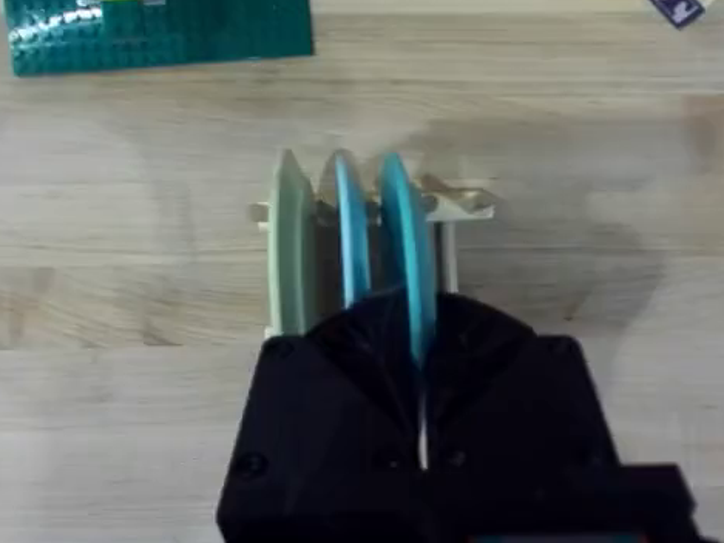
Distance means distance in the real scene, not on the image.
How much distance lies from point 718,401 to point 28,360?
1.297 feet

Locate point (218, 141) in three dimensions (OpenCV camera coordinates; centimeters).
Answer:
(-7.8, -7.2, 31.9)

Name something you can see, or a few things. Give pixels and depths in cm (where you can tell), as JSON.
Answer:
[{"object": "rack", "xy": [459, 205], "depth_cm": 30.1}, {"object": "cream plate", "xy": [289, 241]}, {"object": "sky-blue plate", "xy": [349, 241]}]

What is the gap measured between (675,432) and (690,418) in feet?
0.040

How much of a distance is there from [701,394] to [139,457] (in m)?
0.326

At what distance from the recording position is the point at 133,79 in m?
0.319

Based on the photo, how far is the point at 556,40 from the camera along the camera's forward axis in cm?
30.5

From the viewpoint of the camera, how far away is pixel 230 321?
1.071ft

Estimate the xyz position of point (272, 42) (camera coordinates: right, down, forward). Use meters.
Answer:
(-0.048, -0.125, 0.311)

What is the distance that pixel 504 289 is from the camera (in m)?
0.317

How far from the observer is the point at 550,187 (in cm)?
31.1

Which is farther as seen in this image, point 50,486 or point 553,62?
point 50,486

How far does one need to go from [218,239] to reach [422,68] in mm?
148

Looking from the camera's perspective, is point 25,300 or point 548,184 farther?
point 25,300

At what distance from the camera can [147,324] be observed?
0.329 metres

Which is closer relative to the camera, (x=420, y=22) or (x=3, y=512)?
(x=420, y=22)

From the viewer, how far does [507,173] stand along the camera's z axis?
12.28 inches

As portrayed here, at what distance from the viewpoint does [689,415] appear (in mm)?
317
